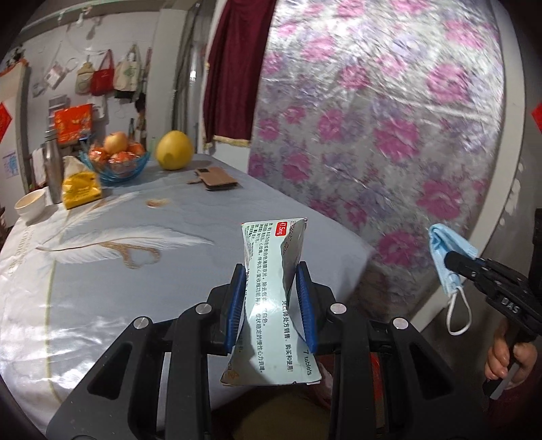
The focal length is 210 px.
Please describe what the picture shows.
The picture shows a dark gripper holding a white packet with printed text in a room with a glossy grey table bearing fruit and other items, while a hand at the right holds another gripper grasping a light blue face mask.
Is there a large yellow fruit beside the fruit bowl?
Yes, a large yellow fruit rests beside the fruit bowl.
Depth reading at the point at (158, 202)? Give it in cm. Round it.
43 centimetres
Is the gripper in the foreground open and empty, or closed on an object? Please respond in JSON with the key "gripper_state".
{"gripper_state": "closed on an object"}
